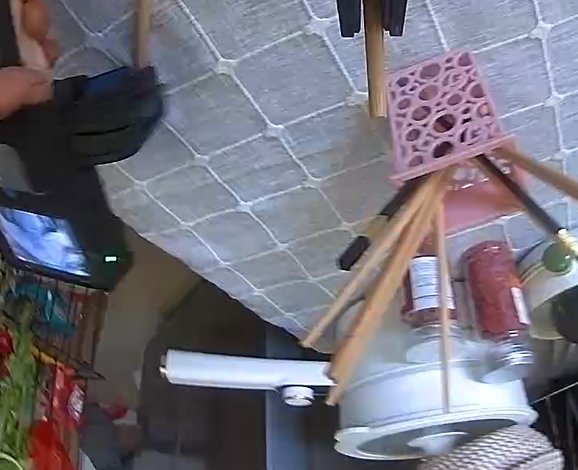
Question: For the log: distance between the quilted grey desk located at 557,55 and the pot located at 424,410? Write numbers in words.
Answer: Three hundred fifty-five millimetres

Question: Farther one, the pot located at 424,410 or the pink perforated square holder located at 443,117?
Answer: The pot

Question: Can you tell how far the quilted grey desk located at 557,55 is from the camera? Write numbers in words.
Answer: Three hundred five millimetres

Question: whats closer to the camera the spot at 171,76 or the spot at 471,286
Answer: The spot at 171,76

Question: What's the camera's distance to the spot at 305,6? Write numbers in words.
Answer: Two hundred eighty-nine millimetres

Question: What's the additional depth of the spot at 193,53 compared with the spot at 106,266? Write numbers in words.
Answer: Seventy-eight millimetres

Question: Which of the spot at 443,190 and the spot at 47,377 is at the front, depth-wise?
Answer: The spot at 443,190

